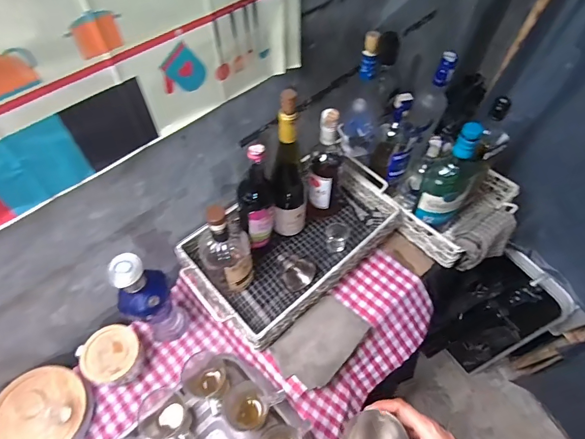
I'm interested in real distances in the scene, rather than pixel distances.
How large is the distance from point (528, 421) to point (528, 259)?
0.672m

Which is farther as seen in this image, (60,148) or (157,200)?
(157,200)

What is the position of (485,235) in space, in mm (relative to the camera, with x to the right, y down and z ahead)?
(377, 30, 733)

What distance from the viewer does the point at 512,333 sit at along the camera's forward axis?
1.050 meters

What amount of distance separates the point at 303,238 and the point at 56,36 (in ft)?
1.873

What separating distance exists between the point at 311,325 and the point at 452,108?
1038 mm

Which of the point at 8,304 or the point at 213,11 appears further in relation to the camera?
the point at 8,304

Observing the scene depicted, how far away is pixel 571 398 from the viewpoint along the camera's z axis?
1138mm

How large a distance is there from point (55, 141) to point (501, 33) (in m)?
1.293

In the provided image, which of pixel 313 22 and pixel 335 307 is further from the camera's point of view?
pixel 335 307

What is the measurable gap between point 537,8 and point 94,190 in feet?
2.961

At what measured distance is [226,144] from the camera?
0.677m

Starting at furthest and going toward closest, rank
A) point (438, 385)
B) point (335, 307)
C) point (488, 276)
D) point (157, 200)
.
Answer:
point (438, 385)
point (488, 276)
point (335, 307)
point (157, 200)

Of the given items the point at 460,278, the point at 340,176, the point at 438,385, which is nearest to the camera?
the point at 340,176

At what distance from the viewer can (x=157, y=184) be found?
619 millimetres

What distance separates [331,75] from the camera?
0.780m

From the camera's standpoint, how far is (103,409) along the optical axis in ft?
2.249

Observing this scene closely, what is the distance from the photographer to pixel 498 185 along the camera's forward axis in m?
0.860

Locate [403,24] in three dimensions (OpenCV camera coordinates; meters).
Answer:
(0.247, -0.434, 0.838)

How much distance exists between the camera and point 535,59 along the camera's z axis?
2.598 feet

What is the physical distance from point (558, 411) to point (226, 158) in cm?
131.4

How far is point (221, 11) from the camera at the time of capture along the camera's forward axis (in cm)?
50.7

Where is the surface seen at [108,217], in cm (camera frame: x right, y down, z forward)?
(-29.1, -0.3, 59.5)
